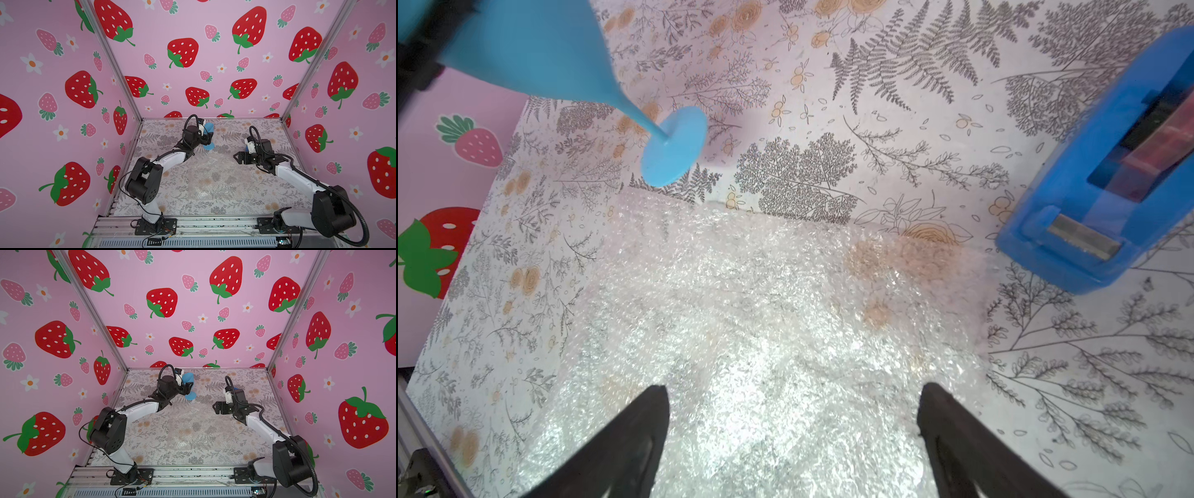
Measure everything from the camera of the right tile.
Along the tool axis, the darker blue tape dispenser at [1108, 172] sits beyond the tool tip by 0.081 m.
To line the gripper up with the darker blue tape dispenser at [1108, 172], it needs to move 0.161 m right.
